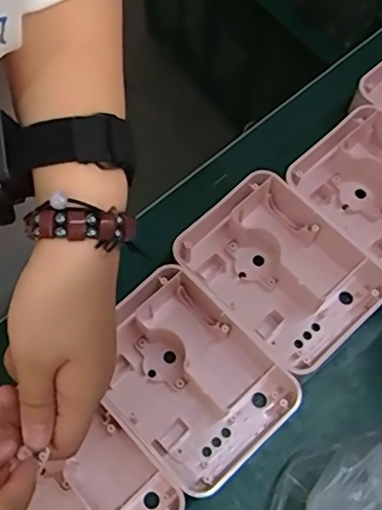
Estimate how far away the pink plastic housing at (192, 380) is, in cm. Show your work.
Endpoints: (119, 303), (263, 444)
Physical size ≈ 13.6 cm
Size in the image = sqrt((263 - 119)^2 + (444 - 303)^2) = 202 px
Focal length ≈ 580 px
Distance from the camera = focal length * physical size / size in the image = 580 * 13.6 / 202 = 39.0 cm
